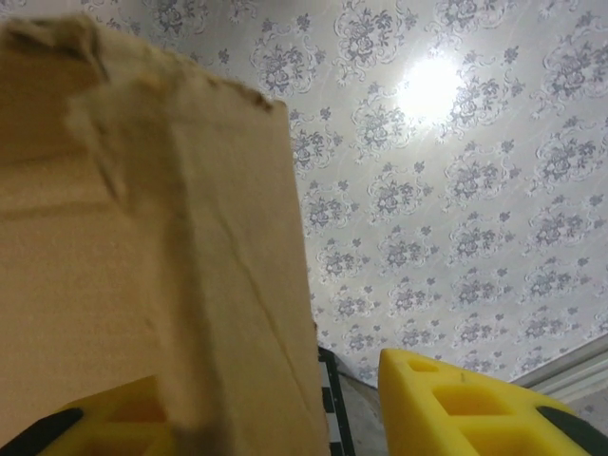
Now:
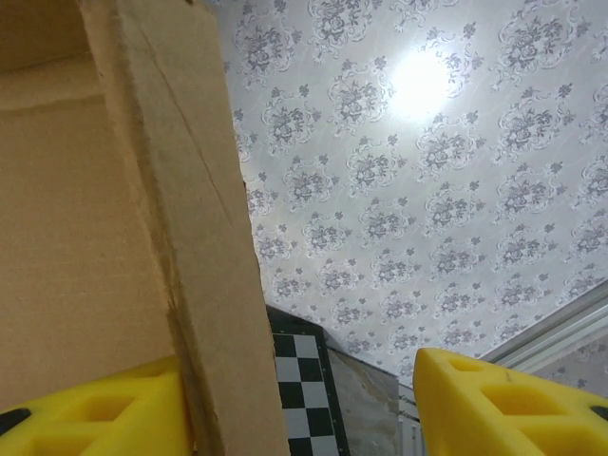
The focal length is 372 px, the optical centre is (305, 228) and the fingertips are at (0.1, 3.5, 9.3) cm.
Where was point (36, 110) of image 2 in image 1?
[37, 213]
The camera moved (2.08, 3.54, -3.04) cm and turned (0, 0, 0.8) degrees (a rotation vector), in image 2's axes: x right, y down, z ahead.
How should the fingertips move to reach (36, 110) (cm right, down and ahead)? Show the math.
Match in image 1: (37, 213)
Lens distortion: small
With the camera's turn undone = (37, 213) rotated by (0, 0, -0.8) degrees = (37, 217)
Shift in y = 217 - 110 = 107 px
Pixels from centre = 217 - 228 = -11 px
Depth = (focal length * move down - pixels from centre * move ahead) / shift = (372 * 3.54 - (-11) * (-3.04)) / 107 = (1316.88 - 33.44) / 107 = 1283.44 / 107 = 12.0 cm
Right of the camera ~ -8.8 cm
Down from the camera ~ -3.9 cm
Offset = (right, down, depth) - fingertips = (-8.8, -3.9, 12.0) - (0.1, 3.5, 9.3) = (-8.9, -7.4, 2.7) cm
Between the fingers? no
